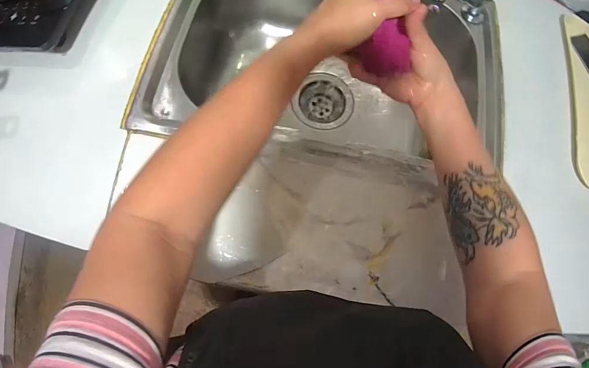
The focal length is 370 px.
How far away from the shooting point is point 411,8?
0.925ft

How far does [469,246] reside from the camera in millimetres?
307

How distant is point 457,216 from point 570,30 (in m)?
0.469

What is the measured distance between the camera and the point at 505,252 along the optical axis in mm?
280

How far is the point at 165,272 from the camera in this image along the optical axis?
0.740 feet

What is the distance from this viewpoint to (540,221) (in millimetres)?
421

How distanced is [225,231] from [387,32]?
256mm

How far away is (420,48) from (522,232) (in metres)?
0.200

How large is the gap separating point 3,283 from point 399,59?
1505mm

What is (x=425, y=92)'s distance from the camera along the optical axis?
349 mm

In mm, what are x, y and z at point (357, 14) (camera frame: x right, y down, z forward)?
(52, -142, 279)

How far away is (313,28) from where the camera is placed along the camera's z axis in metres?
0.285

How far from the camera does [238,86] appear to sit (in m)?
0.269

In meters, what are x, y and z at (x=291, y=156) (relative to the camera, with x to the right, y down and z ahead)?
(-0.003, -0.029, 0.395)

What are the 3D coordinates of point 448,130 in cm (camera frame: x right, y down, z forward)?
(15.1, -5.4, 33.4)

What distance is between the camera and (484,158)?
318 mm
